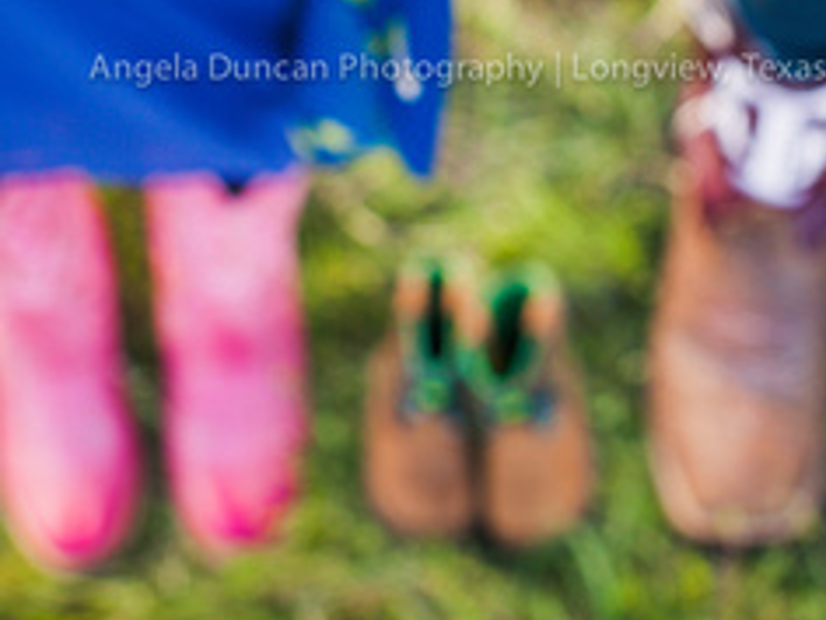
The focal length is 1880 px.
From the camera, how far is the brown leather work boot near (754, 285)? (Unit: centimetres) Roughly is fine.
About 107 cm
